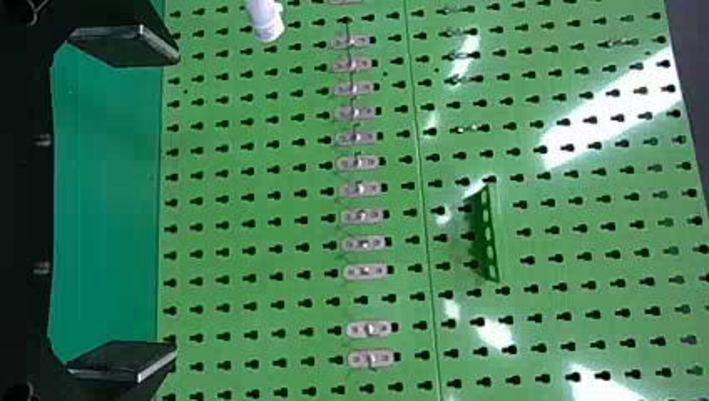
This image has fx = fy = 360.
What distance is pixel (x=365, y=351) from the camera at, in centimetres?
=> 62.8 cm
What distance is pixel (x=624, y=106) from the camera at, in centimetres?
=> 66.7 cm
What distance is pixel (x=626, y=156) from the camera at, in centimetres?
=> 65.3 cm
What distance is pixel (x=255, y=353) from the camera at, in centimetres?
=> 63.7 cm
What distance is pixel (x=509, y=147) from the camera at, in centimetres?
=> 66.6 cm
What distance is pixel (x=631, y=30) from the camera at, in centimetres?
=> 68.8 cm
